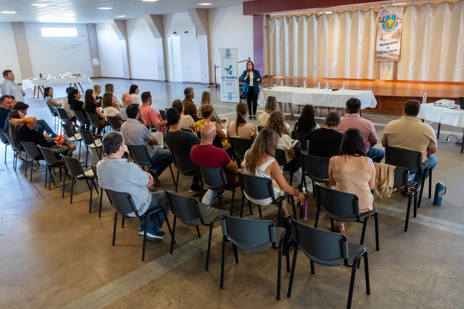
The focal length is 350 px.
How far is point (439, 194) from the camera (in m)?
4.059
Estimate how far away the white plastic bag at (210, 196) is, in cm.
392.4
